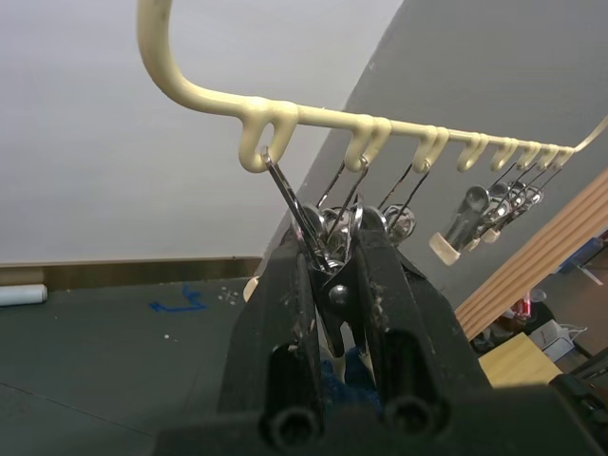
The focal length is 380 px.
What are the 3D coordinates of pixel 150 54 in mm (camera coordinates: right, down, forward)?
(-35, -40, 82)

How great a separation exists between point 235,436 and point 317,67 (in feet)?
2.844

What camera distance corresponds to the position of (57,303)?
34.33 inches

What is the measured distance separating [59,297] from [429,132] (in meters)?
1.003

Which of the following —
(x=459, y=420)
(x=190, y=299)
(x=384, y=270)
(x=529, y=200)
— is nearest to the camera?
(x=459, y=420)

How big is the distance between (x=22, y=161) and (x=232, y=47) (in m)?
0.444

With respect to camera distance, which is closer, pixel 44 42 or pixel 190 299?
pixel 44 42

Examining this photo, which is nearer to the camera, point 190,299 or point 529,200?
point 529,200

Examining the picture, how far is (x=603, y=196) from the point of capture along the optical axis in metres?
0.413

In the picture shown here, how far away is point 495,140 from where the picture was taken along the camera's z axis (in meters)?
0.176

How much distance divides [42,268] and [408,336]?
1.007 meters

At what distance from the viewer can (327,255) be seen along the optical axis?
10.0cm

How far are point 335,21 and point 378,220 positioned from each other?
788 mm

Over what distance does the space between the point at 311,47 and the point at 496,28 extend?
357 millimetres

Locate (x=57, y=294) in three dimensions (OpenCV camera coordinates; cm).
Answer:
(-60.1, 15.1, 88.4)

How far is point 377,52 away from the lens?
85.9cm

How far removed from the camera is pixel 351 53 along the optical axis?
83.2 cm

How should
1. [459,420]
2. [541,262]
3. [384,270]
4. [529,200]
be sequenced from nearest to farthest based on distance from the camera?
[459,420] → [384,270] → [529,200] → [541,262]

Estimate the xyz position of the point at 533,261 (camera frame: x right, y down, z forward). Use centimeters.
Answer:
(29.5, 3.8, 47.4)

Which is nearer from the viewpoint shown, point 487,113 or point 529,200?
point 529,200

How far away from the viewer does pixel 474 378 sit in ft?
0.201

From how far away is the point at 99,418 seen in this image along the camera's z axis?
2.479 ft

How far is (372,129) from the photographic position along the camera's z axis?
119mm
